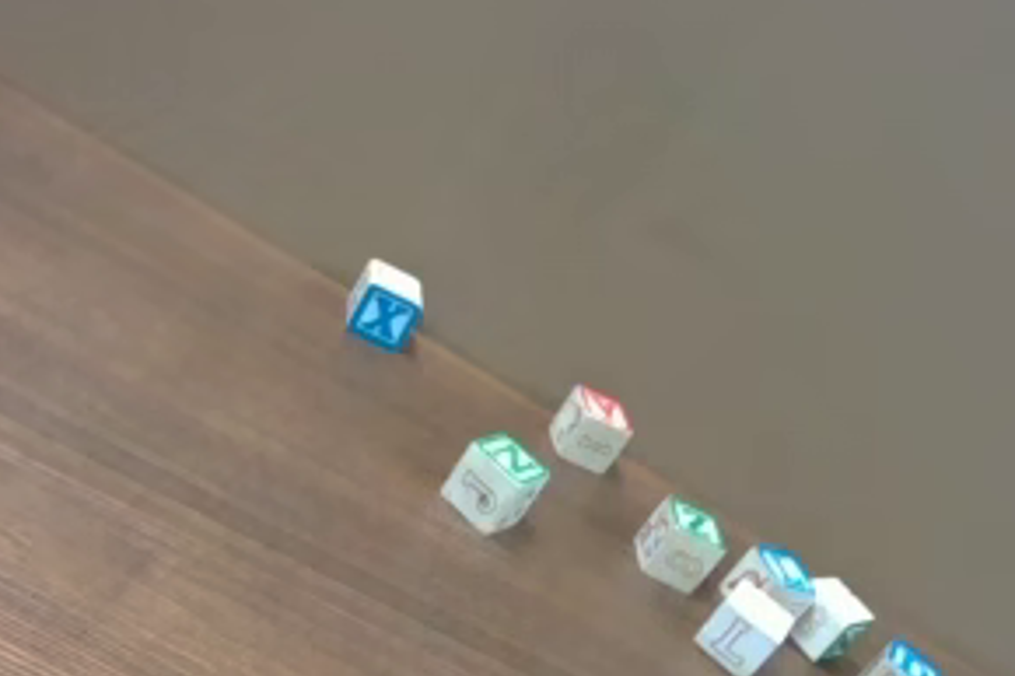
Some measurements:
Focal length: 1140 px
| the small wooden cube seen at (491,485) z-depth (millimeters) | 486 |
